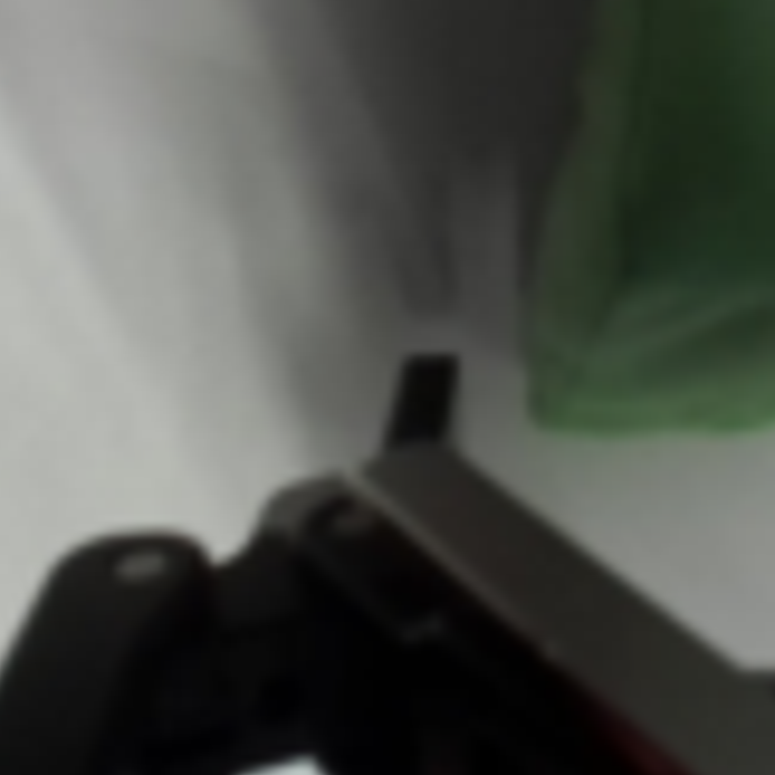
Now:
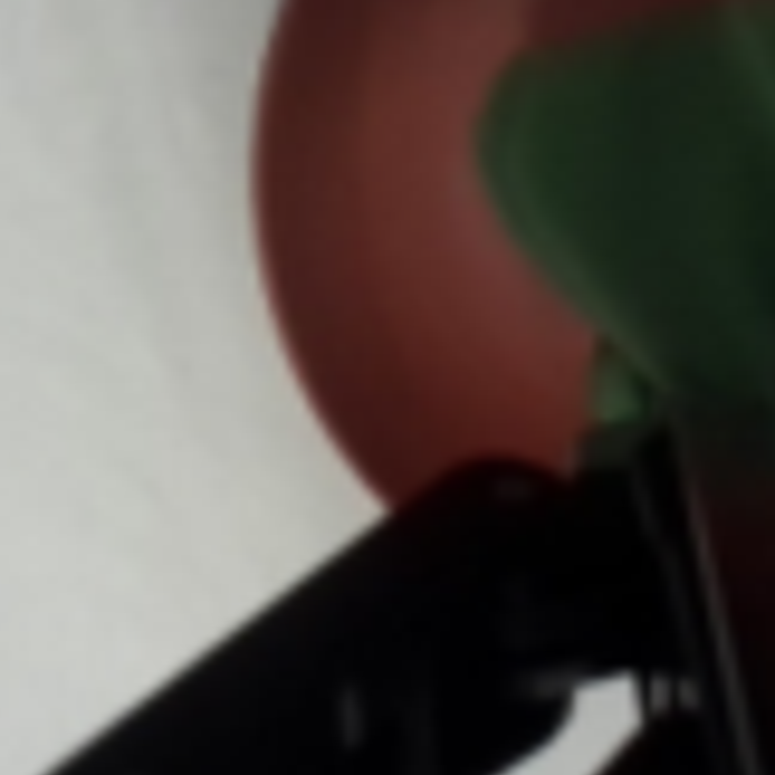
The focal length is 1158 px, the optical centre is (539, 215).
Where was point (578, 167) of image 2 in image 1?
moved
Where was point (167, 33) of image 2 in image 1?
out of view
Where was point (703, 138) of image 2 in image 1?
moved
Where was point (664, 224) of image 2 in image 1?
moved
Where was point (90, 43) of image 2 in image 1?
out of view
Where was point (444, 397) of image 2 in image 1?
out of view
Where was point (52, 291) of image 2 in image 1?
out of view
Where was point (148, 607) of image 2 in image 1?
out of view
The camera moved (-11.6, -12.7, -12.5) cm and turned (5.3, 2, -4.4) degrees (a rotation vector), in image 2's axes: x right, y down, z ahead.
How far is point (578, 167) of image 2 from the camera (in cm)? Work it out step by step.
Same point in image 1: it moved, so can't triangulate
Depth ≈ 13.6 cm
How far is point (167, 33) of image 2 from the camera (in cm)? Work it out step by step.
Same point in image 1: out of view, so can't triangulate
Depth ≈ 24.1 cm
